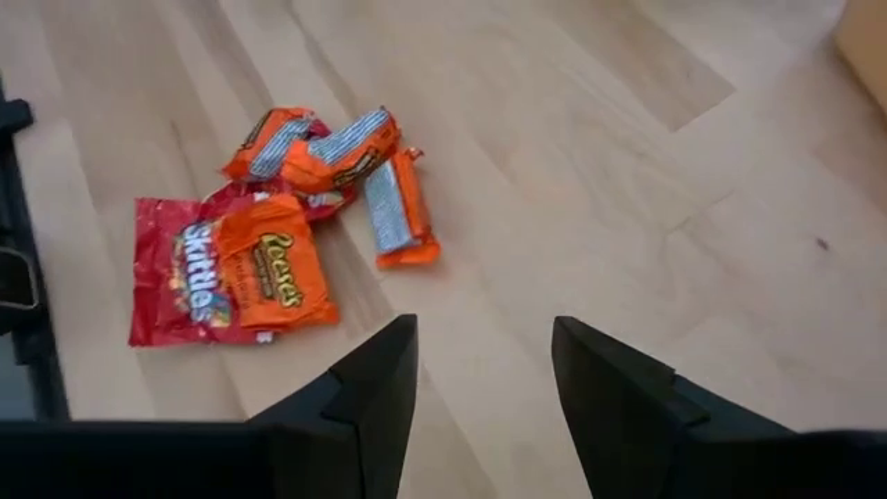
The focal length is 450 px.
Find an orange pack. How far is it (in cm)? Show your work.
Location: (269, 262)
Endpoints: (250, 206), (291, 327)
Size in pixels = √((291 − 250)² + (327 − 206)²) = 128 px
Real size ≈ 6.8 cm
Distance = focal length × real size ÷ size in pixels = 450 × 6.8 ÷ 128 = 23.9 cm
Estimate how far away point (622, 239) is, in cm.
23.6
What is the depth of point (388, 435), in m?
0.073
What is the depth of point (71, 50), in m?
0.347
